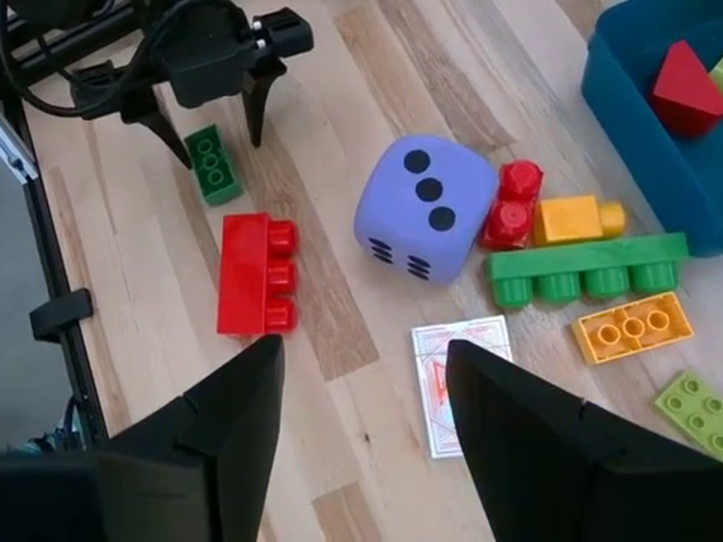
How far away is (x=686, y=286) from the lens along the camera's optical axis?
36.7 centimetres

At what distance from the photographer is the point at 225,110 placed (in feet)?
1.47

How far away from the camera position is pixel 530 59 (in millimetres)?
424

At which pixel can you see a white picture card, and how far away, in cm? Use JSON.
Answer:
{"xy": [434, 389], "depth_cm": 35.0}

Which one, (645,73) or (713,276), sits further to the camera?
(645,73)

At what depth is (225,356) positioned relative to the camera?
0.39 meters

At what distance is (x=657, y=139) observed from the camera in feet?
1.10

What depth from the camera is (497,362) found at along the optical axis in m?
0.09

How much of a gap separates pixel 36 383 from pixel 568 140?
1.45 metres

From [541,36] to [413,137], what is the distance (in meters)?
0.19

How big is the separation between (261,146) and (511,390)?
15.46 inches

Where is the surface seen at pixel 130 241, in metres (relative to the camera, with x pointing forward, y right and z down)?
(0.424, -0.209, -0.026)

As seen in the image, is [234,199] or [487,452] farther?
[234,199]

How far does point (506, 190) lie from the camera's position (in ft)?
1.20

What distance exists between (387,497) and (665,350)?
22.0 centimetres

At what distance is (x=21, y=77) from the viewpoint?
1.549ft

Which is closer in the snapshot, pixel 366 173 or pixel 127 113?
pixel 127 113

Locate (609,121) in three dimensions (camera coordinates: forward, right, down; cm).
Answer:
(38.6, 18.6, -11.3)
